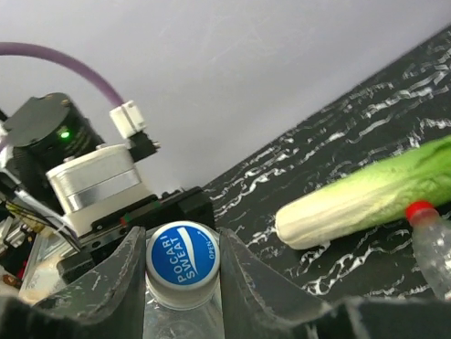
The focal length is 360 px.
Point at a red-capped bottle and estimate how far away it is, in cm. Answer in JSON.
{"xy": [445, 250], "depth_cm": 36.8}
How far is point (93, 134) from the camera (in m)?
0.272
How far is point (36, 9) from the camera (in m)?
0.649
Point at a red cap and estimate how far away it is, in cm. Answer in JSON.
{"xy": [417, 206], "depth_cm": 43.4}
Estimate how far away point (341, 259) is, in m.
0.500
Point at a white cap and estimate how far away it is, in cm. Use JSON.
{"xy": [182, 248], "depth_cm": 13.4}
